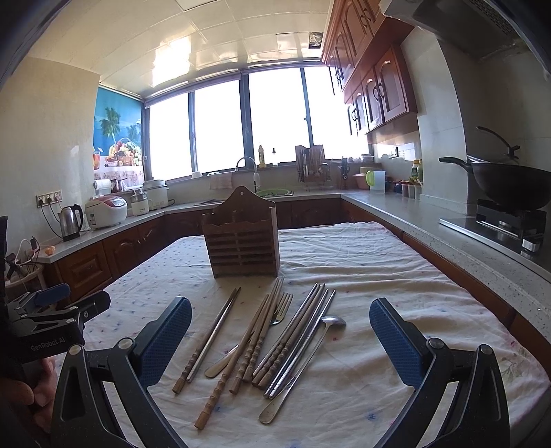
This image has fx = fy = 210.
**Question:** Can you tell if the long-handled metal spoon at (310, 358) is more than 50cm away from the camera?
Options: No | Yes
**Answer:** No

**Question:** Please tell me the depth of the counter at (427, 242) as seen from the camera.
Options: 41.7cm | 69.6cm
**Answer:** 41.7cm

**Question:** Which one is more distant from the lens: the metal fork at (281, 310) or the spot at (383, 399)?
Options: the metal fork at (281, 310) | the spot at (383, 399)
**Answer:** the metal fork at (281, 310)

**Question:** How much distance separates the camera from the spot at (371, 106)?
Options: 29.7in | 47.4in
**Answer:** 47.4in

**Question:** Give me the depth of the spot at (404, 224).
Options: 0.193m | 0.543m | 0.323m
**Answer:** 0.543m

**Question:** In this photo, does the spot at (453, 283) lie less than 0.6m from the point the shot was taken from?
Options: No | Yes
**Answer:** Yes

